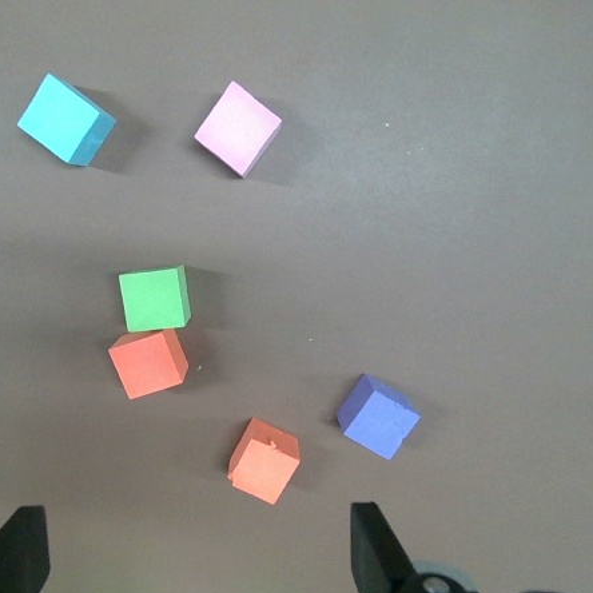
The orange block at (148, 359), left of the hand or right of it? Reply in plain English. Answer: From what I can see, left.
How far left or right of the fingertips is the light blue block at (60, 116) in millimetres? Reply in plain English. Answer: Close to 150 millimetres left.
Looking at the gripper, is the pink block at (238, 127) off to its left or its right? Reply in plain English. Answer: Right, as far as I can tell.
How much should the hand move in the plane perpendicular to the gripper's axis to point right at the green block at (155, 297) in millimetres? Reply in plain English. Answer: Approximately 65 millimetres left and 43 millimetres up.
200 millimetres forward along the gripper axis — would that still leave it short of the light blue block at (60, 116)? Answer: Yep.
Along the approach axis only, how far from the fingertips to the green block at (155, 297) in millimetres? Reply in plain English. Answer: Still 367 millimetres.
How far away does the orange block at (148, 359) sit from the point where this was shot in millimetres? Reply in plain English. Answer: 539 millimetres from the camera.
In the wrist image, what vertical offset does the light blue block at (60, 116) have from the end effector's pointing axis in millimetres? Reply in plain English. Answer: Just 216 millimetres up.
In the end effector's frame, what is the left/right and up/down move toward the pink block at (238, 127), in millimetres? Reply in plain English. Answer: It's 18 millimetres right and 203 millimetres up.
